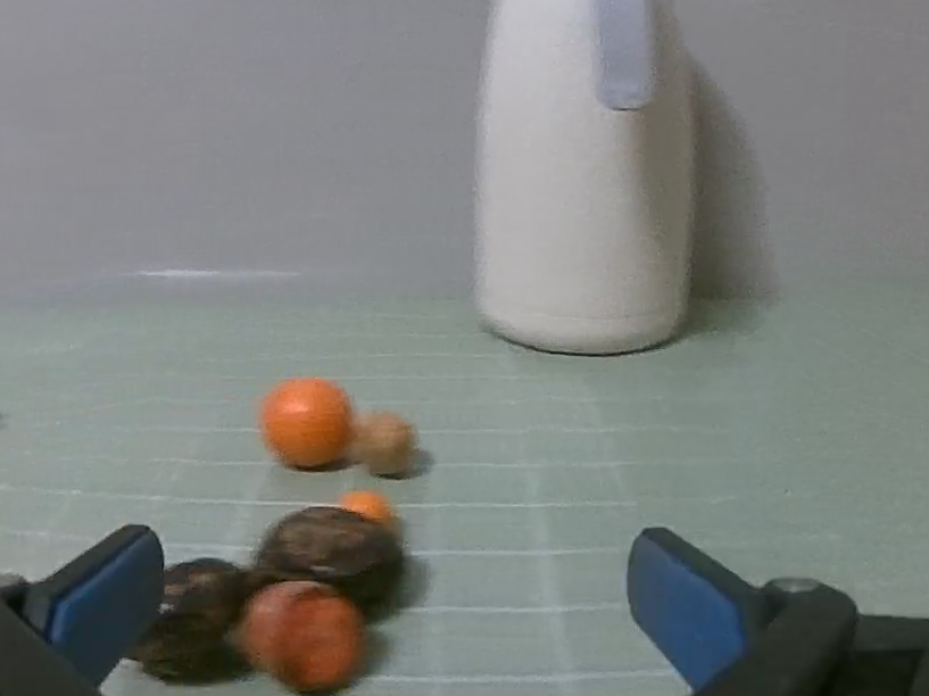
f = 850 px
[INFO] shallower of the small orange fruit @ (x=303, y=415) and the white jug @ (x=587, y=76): The small orange fruit.
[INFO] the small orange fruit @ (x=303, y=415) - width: 0.039 meters.
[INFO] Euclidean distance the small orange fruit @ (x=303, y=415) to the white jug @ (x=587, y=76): 0.238 meters.
